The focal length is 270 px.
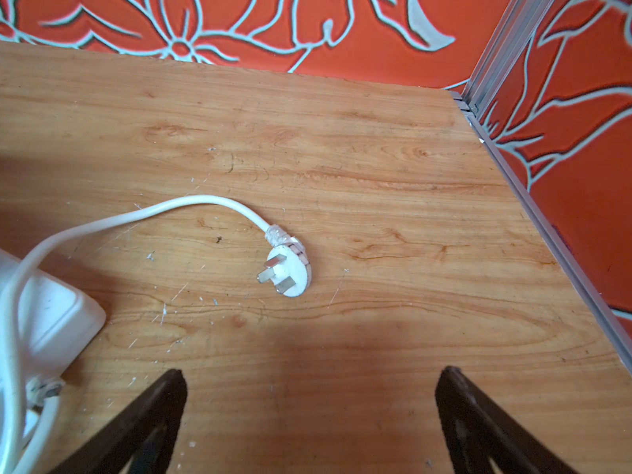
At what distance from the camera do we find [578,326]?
0.201 meters

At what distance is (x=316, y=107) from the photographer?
0.329 m

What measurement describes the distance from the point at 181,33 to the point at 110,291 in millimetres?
362

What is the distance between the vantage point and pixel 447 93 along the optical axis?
0.397 metres

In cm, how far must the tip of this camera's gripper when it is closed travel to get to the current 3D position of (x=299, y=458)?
7.0

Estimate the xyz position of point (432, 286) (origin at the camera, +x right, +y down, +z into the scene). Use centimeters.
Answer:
(8.7, 3.5, 20.4)

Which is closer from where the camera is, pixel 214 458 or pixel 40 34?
pixel 214 458

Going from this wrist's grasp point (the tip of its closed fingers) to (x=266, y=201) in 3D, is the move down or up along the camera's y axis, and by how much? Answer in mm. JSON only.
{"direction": "up", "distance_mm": 77}

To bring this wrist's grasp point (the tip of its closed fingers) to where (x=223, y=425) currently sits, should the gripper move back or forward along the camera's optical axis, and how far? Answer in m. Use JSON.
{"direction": "forward", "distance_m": 0.044}

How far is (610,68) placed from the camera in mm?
273

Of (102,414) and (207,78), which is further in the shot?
(207,78)

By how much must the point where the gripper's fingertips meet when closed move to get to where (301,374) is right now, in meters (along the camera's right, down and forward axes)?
(-0.006, 0.028, 0.062)

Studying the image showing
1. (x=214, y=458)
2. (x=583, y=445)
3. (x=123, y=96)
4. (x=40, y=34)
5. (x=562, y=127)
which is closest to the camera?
(x=214, y=458)

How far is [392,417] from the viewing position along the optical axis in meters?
0.152

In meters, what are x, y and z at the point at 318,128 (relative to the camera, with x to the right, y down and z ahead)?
(0.003, -0.118, 0.305)

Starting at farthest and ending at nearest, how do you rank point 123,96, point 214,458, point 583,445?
point 123,96 > point 583,445 > point 214,458

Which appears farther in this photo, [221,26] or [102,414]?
[221,26]

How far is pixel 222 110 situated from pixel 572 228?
0.419 metres

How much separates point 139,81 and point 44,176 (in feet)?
0.534

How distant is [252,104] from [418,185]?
21.1 centimetres

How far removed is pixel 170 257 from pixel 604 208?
41.1 cm

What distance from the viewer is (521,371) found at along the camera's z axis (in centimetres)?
17.7

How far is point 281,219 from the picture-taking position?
220 mm

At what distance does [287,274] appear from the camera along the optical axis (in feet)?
0.568

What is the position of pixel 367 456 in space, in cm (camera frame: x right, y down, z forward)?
(2.7, 10.6, 14.1)

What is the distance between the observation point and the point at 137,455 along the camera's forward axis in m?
0.072

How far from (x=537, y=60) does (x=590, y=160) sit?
155mm
